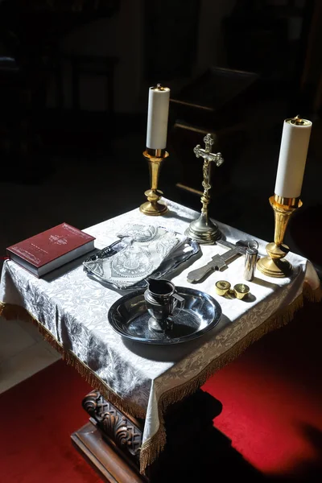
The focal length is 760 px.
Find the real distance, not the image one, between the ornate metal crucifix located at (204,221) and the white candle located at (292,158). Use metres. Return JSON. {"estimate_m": 0.31}
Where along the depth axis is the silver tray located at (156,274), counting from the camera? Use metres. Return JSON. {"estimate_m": 1.68}
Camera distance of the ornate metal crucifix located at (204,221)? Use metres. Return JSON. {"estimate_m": 1.83}
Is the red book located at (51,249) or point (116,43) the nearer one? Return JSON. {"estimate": "red book located at (51,249)"}
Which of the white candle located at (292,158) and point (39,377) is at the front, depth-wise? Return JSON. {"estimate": "white candle located at (292,158)"}
